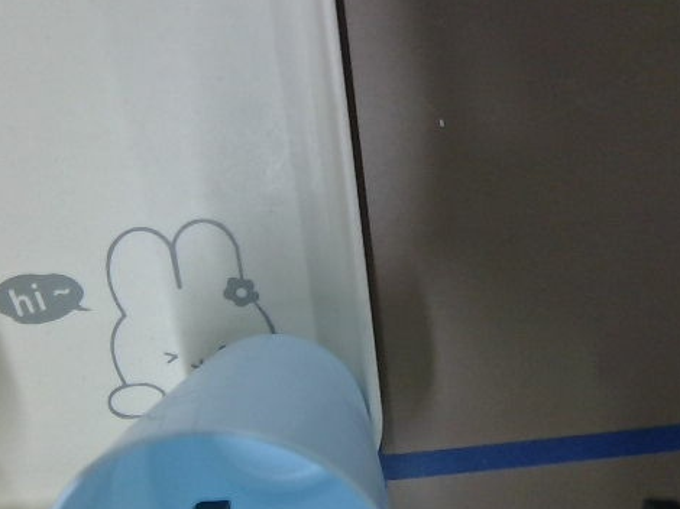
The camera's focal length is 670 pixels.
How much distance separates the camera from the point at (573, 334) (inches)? 8.3 inches
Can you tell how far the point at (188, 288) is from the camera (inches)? 8.4 inches
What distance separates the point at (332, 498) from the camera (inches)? 8.1 inches
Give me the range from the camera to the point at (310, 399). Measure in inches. 6.5 inches
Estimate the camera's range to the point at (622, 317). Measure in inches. 8.2 inches
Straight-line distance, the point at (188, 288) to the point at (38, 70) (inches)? 3.0 inches
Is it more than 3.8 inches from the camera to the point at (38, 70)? yep
